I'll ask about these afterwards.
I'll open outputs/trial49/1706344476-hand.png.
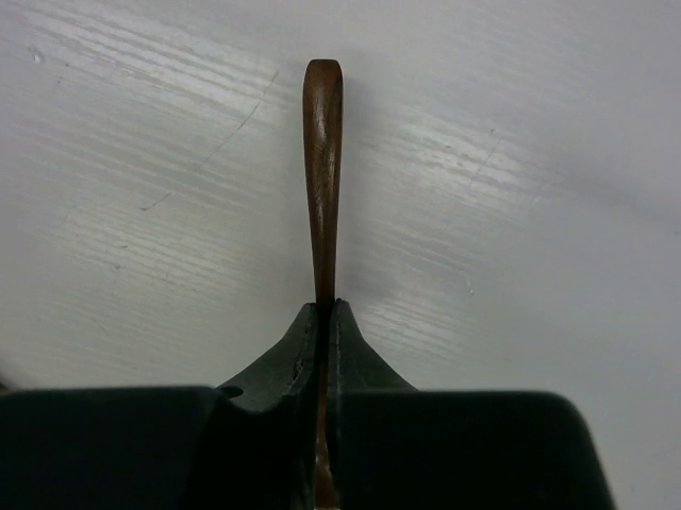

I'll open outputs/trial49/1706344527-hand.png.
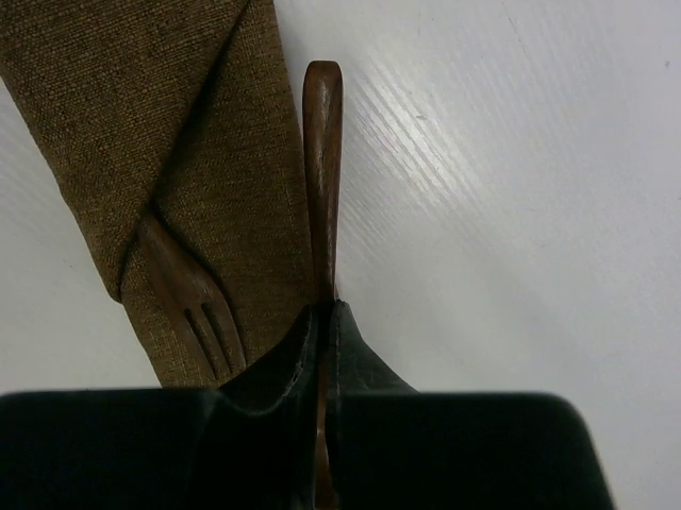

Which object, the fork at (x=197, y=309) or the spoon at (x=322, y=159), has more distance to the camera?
fork
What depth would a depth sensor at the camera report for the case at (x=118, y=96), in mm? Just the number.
135
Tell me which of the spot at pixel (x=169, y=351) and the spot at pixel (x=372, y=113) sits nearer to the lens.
spot at pixel (x=372, y=113)
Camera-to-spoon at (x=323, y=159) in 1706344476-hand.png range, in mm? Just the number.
116
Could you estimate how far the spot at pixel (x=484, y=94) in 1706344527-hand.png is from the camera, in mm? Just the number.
160
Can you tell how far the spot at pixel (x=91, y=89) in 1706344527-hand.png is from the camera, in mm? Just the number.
134
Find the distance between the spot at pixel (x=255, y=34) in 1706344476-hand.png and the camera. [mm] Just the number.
135
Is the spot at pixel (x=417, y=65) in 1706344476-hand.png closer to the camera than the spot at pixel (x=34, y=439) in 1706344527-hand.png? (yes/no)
No.
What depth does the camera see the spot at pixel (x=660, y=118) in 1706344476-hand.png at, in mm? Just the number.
150
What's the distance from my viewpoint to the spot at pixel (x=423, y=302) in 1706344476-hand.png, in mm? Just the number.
167
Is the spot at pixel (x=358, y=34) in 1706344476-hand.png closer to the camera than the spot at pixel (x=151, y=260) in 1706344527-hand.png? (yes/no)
Yes.
